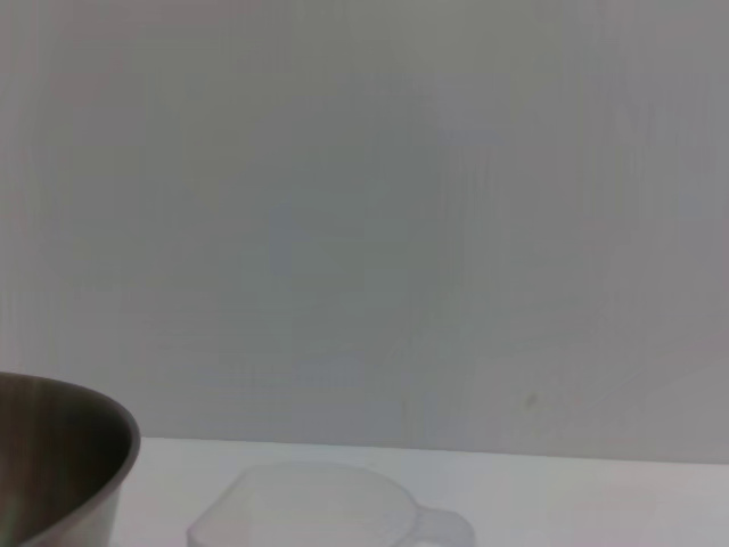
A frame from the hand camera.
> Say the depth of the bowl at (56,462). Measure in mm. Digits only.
274
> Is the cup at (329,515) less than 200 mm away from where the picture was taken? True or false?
False
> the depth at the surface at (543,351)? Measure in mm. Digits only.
467
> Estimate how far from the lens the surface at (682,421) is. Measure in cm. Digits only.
47.4
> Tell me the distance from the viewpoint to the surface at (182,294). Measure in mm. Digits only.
469
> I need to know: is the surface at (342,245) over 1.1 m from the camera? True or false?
False
